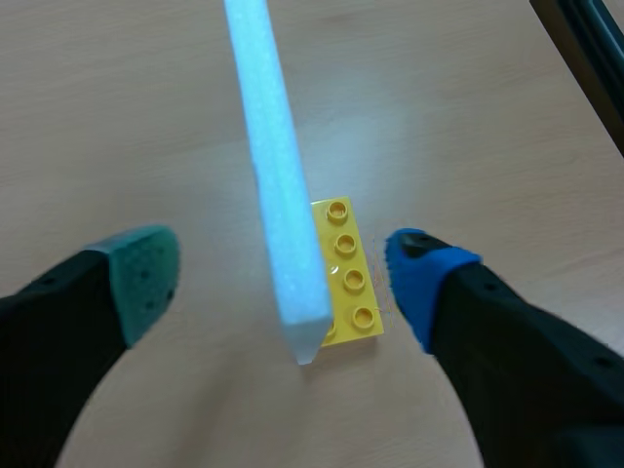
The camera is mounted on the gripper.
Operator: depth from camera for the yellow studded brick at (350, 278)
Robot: around 16.2 centimeters
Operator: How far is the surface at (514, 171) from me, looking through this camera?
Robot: around 19.5 centimeters
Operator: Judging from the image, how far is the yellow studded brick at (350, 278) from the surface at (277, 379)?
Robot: around 5.4 centimeters
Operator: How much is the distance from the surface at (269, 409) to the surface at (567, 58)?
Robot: around 25.0 centimeters
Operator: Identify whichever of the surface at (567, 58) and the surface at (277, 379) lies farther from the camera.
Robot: the surface at (567, 58)
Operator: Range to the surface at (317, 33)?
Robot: around 23.2 centimeters
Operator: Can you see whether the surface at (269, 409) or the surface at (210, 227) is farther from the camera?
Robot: the surface at (210, 227)
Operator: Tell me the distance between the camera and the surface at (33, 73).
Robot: around 22.7 centimeters
